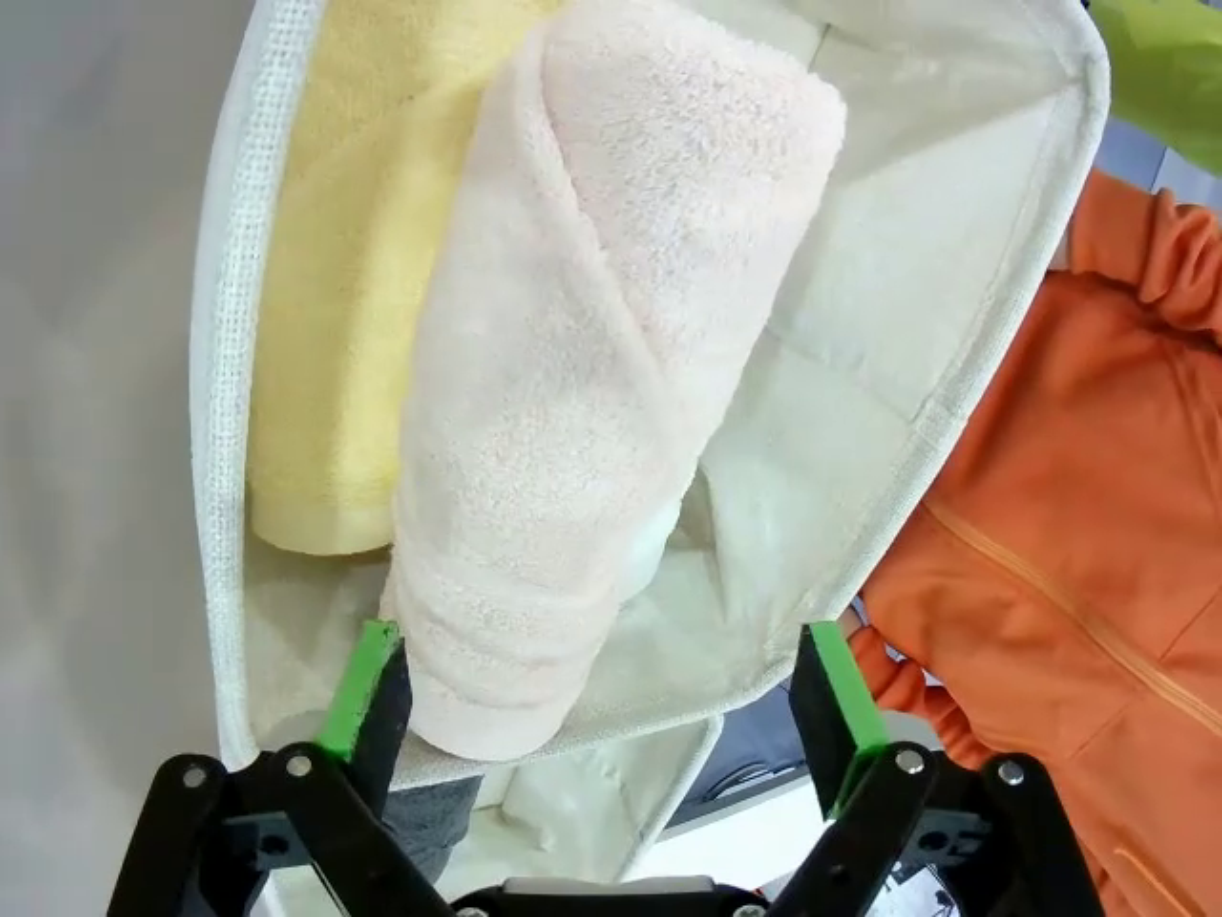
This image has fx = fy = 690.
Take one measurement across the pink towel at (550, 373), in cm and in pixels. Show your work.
True span ≈ 6.9 cm
Edges: (422, 316), (704, 442)
Span in the image = √((704 - 422)² + (442 - 316)²) = 309 px
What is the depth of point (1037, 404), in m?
0.41
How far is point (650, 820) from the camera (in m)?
0.37
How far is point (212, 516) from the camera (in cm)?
11.2
